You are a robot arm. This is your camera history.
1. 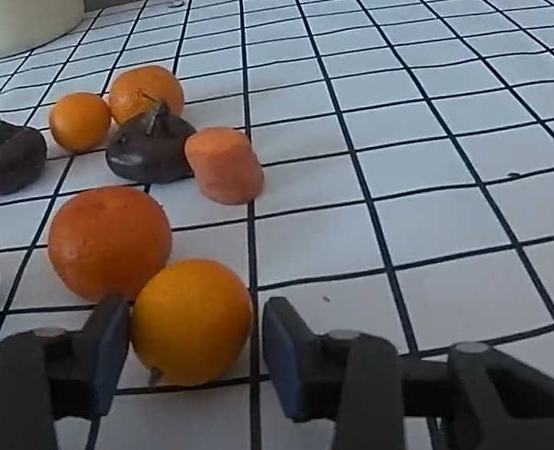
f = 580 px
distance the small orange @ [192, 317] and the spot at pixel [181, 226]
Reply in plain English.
Measured point to point, the small orange @ [192, 317] and the spot at pixel [181, 226] are 10.5 cm apart.
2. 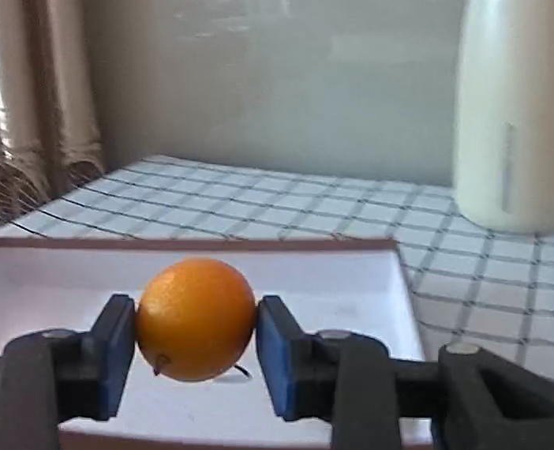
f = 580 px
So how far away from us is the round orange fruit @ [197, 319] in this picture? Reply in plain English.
The round orange fruit @ [197, 319] is at a depth of 13.1 cm.
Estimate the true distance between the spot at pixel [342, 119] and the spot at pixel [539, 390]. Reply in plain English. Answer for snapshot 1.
Measured point to point, the spot at pixel [342, 119] and the spot at pixel [539, 390] are 22.3 cm apart.
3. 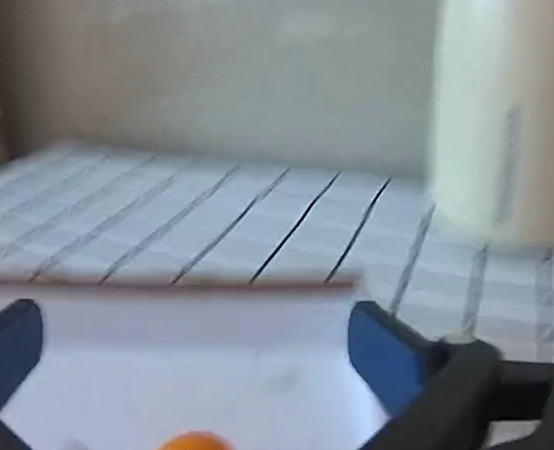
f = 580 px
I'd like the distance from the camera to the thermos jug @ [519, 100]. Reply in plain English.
The camera sees the thermos jug @ [519, 100] at a depth of 35.6 cm.
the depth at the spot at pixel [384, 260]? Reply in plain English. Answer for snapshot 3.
The z-distance from the camera to the spot at pixel [384, 260] is 40.3 cm.
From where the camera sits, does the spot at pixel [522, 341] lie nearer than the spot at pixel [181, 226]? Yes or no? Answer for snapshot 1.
yes
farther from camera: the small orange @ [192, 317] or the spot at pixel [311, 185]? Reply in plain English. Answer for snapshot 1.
Looking at the small orange @ [192, 317] and the spot at pixel [311, 185], the one further back is the spot at pixel [311, 185].
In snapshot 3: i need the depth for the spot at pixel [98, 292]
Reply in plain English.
The scene depth at the spot at pixel [98, 292] is 30.1 cm.
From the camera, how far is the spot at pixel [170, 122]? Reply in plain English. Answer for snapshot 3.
The camera is separated from the spot at pixel [170, 122] by 61.0 cm.
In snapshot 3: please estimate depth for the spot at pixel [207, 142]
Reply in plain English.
Relative to the camera, the spot at pixel [207, 142] sits at a depth of 60.2 cm.
